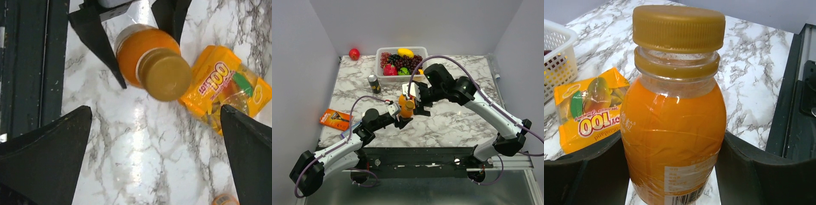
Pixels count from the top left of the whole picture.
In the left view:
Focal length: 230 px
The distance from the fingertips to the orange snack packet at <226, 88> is 28 centimeters.
